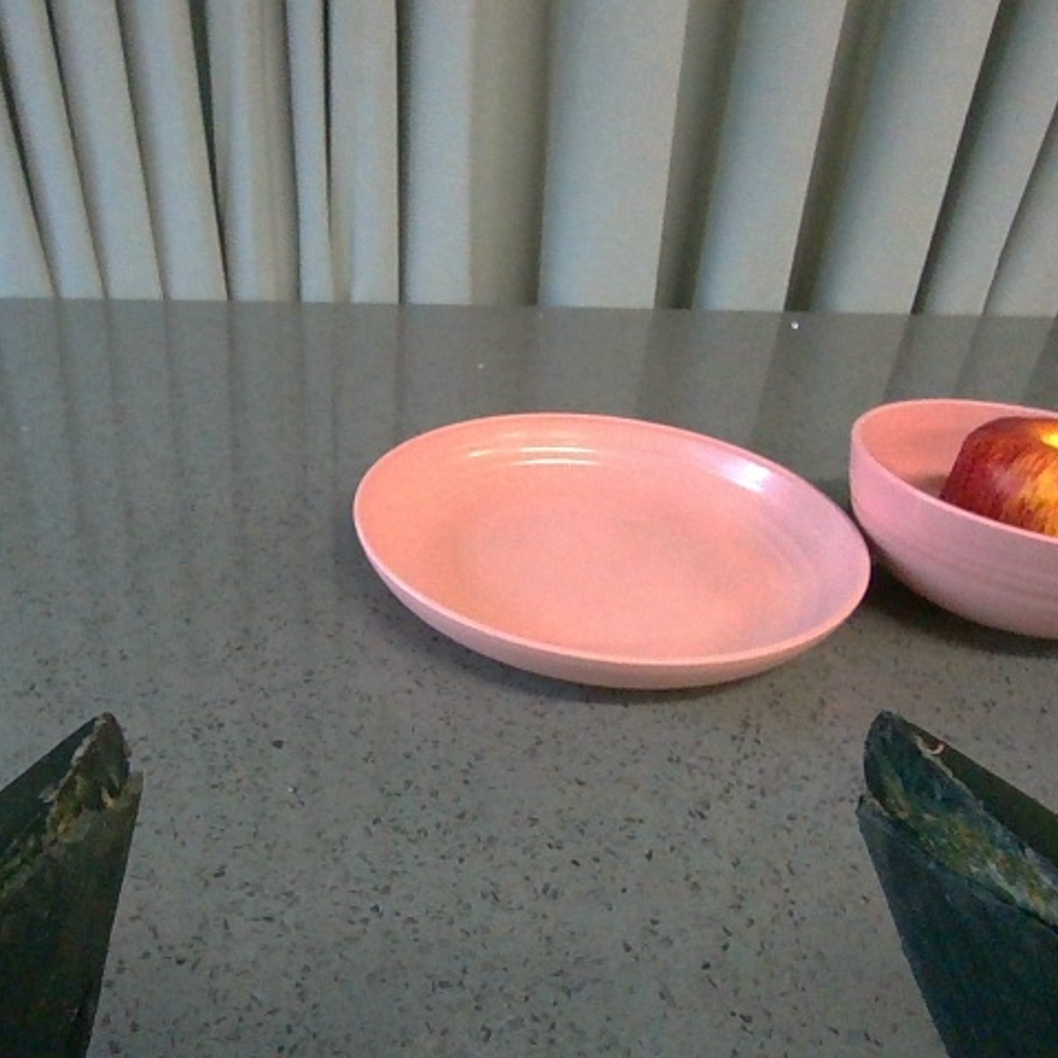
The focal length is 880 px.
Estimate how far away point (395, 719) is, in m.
0.279
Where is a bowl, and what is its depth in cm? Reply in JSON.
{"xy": [1010, 578], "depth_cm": 28.4}
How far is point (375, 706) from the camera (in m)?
0.284
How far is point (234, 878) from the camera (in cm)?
22.5
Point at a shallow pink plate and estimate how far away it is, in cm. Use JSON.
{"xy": [589, 549], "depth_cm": 36.5}
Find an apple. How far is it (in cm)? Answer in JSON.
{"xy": [1030, 472], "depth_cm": 31.0}
